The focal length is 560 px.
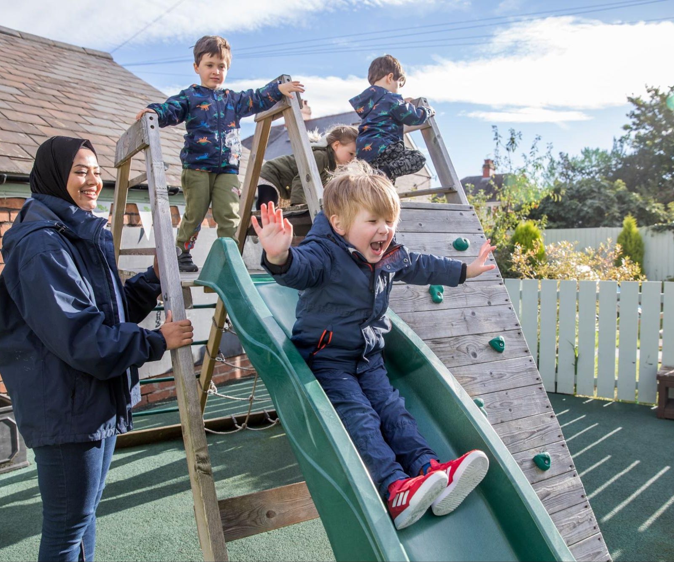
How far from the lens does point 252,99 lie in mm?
3471

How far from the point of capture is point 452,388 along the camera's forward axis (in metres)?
2.13

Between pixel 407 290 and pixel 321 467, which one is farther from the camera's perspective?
pixel 407 290

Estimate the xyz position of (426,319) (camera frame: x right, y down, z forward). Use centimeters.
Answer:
(48, 21, 298)

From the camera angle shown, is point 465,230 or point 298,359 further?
point 465,230

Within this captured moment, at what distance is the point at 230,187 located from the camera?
372cm

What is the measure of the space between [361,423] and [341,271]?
558 mm

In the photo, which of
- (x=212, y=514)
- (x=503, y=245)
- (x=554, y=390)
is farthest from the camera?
(x=503, y=245)

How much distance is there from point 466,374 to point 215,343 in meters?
1.70

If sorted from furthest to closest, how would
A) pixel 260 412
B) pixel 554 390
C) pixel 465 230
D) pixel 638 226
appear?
1. pixel 638 226
2. pixel 554 390
3. pixel 260 412
4. pixel 465 230

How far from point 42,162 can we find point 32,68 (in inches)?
267

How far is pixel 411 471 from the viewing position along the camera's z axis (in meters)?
1.93

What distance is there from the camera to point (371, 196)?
2049 mm

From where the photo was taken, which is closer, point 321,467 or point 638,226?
point 321,467

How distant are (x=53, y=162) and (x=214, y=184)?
5.76ft

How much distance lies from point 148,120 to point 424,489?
92.2 inches

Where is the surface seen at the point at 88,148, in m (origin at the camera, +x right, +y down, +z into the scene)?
(-0.93, -0.50, 2.08)

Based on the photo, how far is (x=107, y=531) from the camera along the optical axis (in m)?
3.23

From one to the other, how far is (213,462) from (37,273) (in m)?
2.90

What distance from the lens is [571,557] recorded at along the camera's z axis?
168 cm

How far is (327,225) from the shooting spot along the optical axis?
7.19ft

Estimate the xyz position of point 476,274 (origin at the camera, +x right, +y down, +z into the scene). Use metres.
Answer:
(0.61, -0.03, 2.42)

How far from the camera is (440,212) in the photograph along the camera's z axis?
349cm
